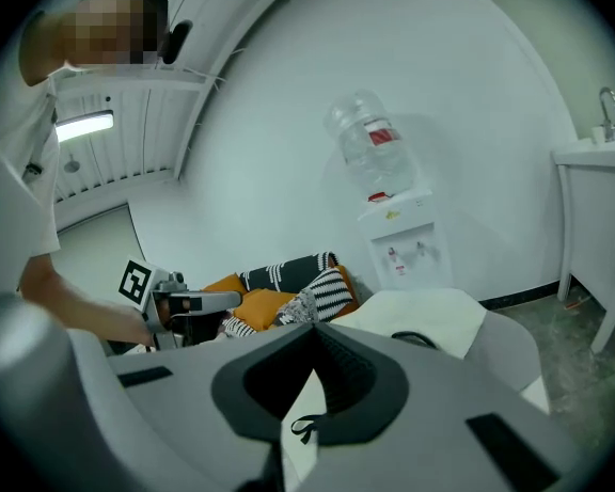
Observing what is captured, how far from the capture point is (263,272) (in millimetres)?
1696

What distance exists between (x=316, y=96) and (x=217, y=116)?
1313 mm

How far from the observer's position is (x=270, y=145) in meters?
1.11

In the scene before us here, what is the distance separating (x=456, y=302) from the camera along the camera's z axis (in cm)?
38.6

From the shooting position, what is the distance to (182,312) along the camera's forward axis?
0.627ft

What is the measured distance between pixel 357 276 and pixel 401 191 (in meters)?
0.70

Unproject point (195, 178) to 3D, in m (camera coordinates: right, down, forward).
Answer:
(-1.733, -1.026, 2.101)

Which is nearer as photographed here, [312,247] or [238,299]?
[238,299]

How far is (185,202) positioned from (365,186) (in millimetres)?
3178

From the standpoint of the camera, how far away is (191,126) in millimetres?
1487

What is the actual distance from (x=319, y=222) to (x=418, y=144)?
0.76m

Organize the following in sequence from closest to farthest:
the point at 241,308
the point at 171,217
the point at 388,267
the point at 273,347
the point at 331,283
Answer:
the point at 273,347, the point at 388,267, the point at 331,283, the point at 241,308, the point at 171,217

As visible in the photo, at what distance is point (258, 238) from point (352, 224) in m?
1.00

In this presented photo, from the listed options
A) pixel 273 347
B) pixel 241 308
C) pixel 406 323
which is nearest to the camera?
pixel 273 347

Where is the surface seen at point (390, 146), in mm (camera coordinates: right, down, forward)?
(303, -369, 490)

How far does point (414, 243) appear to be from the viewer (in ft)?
1.73

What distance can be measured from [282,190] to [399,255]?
3.162 ft

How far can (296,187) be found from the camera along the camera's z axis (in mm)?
1119

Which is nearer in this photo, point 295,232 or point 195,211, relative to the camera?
point 295,232

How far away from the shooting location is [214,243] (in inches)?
92.27

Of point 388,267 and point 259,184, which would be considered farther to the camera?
point 259,184

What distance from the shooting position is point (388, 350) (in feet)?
0.21

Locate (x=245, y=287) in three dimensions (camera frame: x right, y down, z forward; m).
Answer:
(-0.827, 0.550, 2.019)
